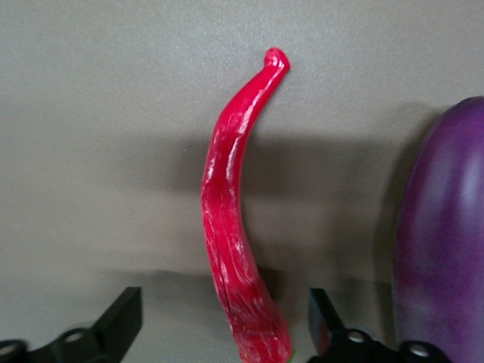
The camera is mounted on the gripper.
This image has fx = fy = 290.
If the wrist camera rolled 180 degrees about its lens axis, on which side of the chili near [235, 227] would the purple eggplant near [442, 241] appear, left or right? left
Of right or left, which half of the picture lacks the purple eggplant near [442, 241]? left
